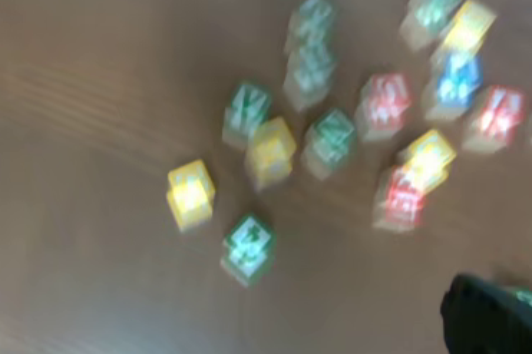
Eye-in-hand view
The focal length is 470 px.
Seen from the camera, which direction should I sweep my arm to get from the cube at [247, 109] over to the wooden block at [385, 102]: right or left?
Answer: Right.
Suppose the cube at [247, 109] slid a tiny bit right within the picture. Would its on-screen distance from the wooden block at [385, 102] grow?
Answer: No.
